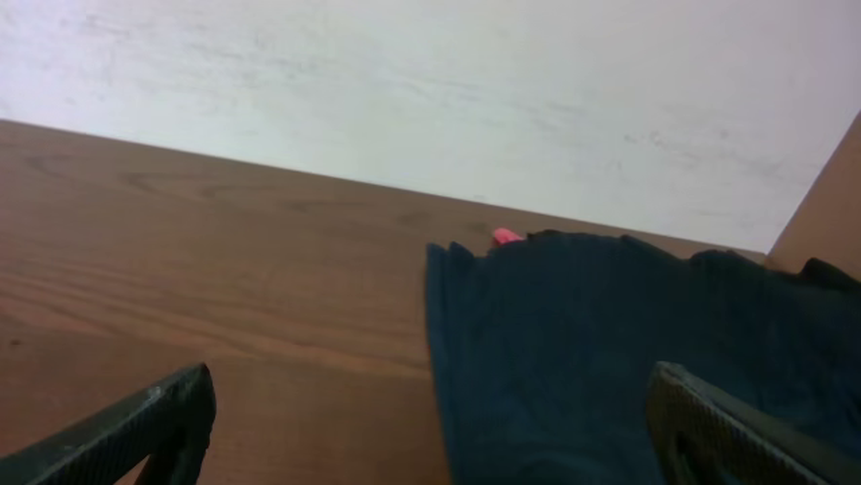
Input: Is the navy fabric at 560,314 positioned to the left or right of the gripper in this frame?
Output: The answer is right.
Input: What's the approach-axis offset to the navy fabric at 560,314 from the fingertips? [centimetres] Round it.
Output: The navy fabric at 560,314 is 26 centimetres ahead.
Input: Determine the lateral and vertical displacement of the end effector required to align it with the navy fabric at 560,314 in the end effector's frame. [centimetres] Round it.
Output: Move 12 centimetres to the right and 15 centimetres down.
